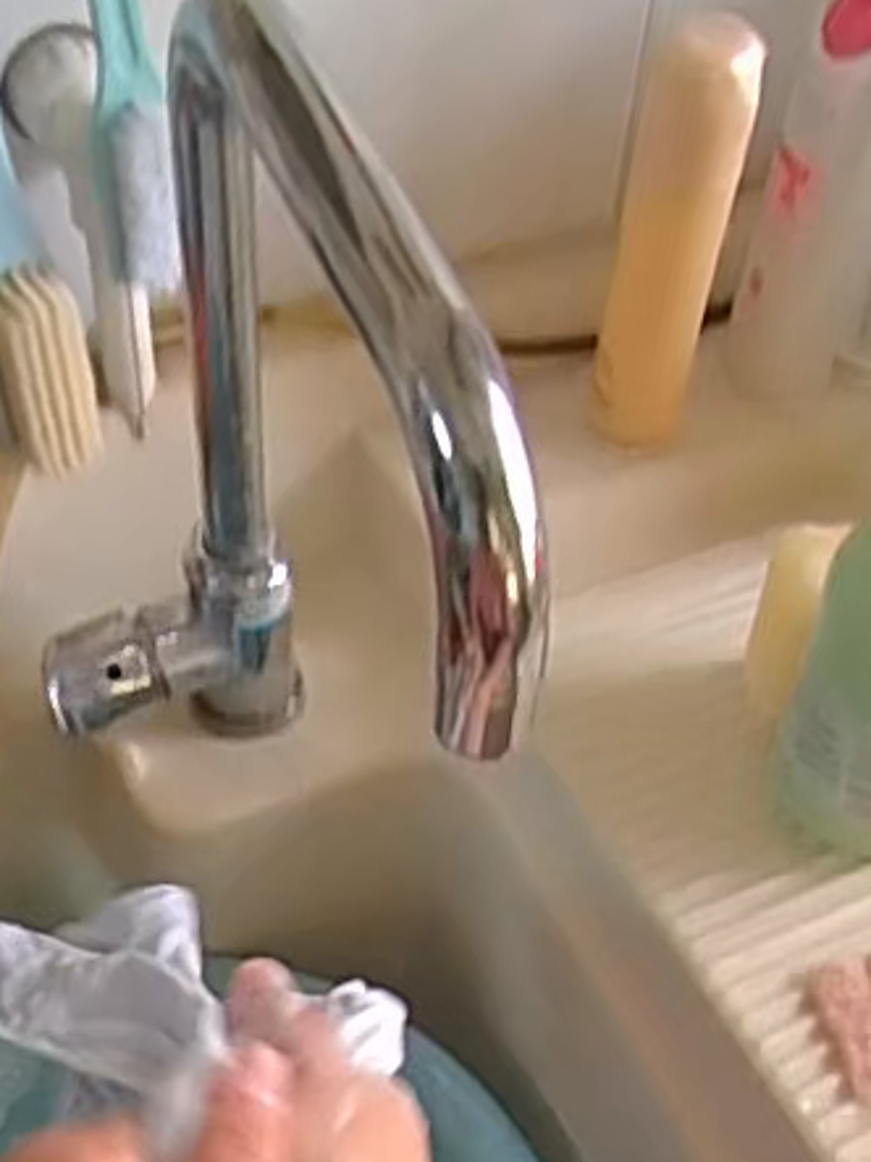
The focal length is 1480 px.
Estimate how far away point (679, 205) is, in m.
0.564
